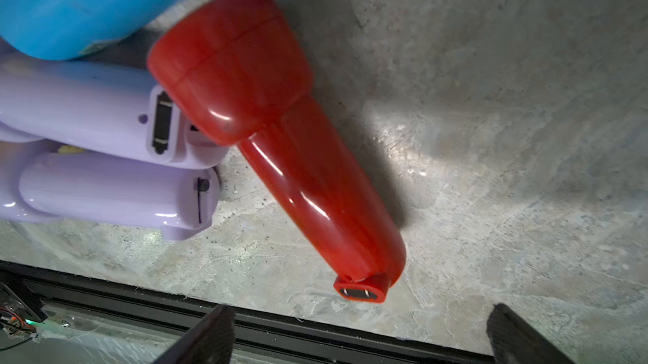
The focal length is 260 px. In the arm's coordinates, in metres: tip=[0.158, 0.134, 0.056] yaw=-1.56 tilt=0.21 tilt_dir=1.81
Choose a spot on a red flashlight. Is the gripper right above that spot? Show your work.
Red flashlight: pixel (284, 143)
Where the gripper would land: (366, 275)
Error right in the image ≈ -0.031 m
Error up in the image ≈ 0.054 m
Image right, in the arm's axes = (cos(yaw), sin(yaw)) = (cos(-1.56), sin(-1.56)) = (0.011, -1.000)
Image up, in the arm's axes = (-sin(yaw), cos(yaw)) = (1.000, 0.011)
Move = error right * image right + error up * image up = -0.031 * (0.011, -1.000) + 0.054 * (1.000, 0.011) = (0.054, 0.032) m
New position = tip + move = (0.158, 0.134) + (0.054, 0.032) = (0.212, 0.166) m
Distance to move = sqrt(0.054^2 + 0.032^2) = 0.063 m
Lined up (within 0.02 m)? 0.063 >= 0.02, so no
